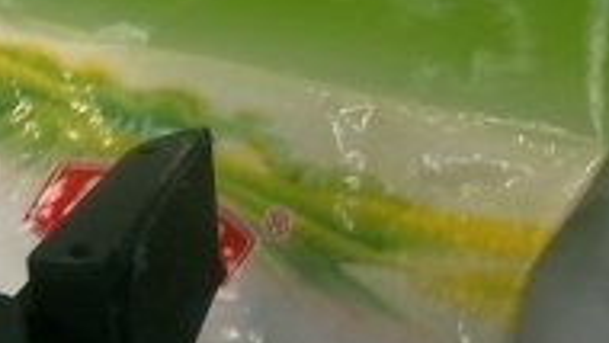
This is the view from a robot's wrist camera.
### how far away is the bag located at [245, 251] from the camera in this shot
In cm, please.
11.3 cm

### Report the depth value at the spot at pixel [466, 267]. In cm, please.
10.0 cm

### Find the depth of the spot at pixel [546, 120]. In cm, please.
9.6 cm

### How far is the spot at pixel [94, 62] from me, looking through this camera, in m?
0.148 m

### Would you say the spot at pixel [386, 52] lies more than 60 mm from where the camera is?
Yes

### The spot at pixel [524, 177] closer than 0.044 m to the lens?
No

